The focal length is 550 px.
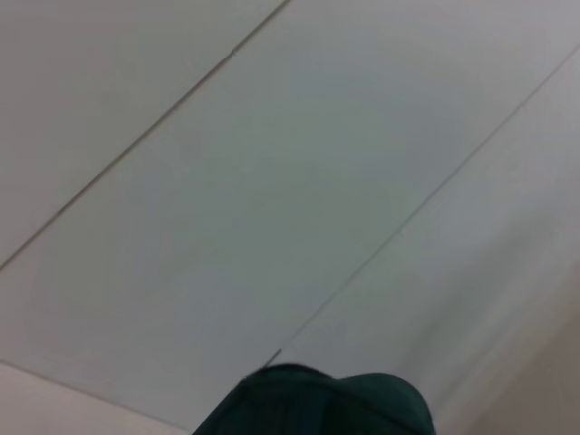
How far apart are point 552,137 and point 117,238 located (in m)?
0.641

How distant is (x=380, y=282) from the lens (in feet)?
2.447

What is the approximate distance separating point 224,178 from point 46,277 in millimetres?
161

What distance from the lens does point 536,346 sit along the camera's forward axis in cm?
145.3

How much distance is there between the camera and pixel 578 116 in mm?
808

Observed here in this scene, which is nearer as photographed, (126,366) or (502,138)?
(126,366)

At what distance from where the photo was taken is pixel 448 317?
0.963 meters

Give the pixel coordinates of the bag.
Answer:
(317, 403)

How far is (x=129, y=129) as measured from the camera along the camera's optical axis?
0.399 m

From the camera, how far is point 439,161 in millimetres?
664

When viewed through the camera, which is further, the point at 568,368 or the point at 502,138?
the point at 568,368

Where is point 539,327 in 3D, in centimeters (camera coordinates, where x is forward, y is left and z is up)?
(135.8, -62.2, -26.3)

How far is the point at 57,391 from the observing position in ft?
1.610

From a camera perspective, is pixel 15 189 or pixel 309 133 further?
pixel 309 133

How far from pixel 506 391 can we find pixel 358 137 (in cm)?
125.0

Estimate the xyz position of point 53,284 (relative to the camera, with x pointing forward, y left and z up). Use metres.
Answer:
(0.437, 0.181, -0.050)

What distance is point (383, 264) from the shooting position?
0.726 m

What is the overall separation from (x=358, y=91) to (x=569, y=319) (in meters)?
1.285
